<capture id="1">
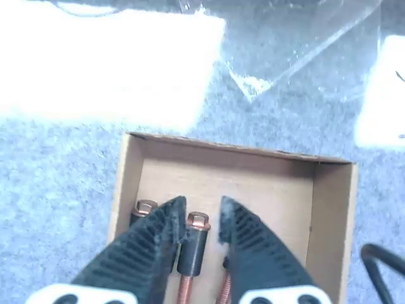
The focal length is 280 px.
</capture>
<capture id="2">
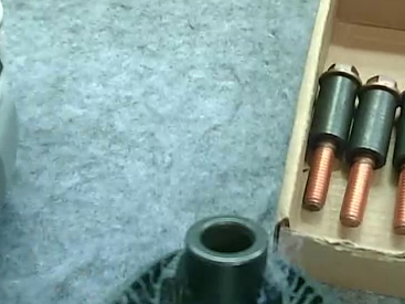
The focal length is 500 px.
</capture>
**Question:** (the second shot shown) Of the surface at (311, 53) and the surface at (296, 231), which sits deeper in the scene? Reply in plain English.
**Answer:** That would be the surface at (311, 53).

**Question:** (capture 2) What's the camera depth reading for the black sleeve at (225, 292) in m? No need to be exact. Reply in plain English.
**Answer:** 0.11 meters, roughly.

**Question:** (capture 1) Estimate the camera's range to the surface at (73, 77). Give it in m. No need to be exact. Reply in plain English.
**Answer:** It's 0.22 meters away.

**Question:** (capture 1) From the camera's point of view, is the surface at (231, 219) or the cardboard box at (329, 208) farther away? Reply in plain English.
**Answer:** My answer is the cardboard box at (329, 208).

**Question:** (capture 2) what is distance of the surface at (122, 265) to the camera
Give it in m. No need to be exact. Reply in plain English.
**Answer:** Around 0.21 meters.

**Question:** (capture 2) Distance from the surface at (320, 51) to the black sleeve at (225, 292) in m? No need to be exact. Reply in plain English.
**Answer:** That's roughly 0.13 meters.

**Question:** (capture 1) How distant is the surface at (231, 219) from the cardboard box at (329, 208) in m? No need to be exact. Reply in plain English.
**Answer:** Somewhere around 0.12 meters.

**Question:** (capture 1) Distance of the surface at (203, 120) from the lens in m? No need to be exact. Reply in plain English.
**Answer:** About 0.23 meters from the camera.

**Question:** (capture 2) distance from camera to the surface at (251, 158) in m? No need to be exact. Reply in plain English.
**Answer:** It's roughly 0.23 meters from the lens.

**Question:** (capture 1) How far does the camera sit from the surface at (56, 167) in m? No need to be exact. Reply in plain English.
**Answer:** Approximately 0.22 meters.

